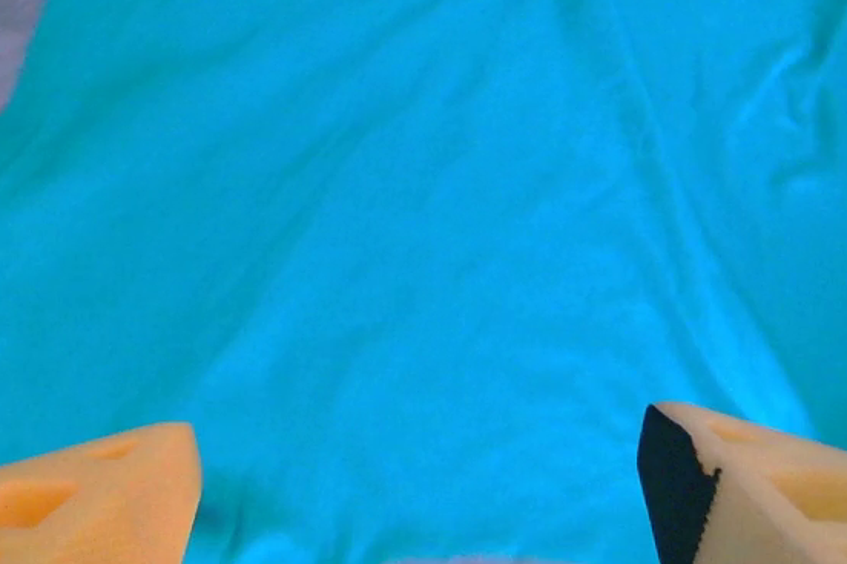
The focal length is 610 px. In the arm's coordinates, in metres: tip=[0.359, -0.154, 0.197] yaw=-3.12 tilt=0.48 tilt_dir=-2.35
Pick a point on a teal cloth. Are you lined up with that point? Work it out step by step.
Teal cloth: pixel (404, 161)
Spot straight below the gripper: (276, 247)
Offset right in the image ≈ 0.058 m
Offset up in the image ≈ 0.036 m
Image right, in the arm's axes = (cos(yaw), sin(yaw)) = (cos(-3.12), sin(-3.12)) = (-1.000, -0.022)
Image up, in the arm's axes = (-sin(yaw), cos(yaw)) = (0.022, -1.000)
Move = offset right * image right + offset up * image up = 0.058 * (-1.000, -0.022) + 0.036 * (0.022, -1.000) = (-0.057, -0.037) m
New position = tip + move = (0.359, -0.154) + (-0.057, -0.037) = (0.302, -0.191) m
Distance to move = sqrt((-0.057)^2 + (-0.037)^2) = 0.068 m
Lined up (within 0.02 m)? 0.068 >= 0.02, so no
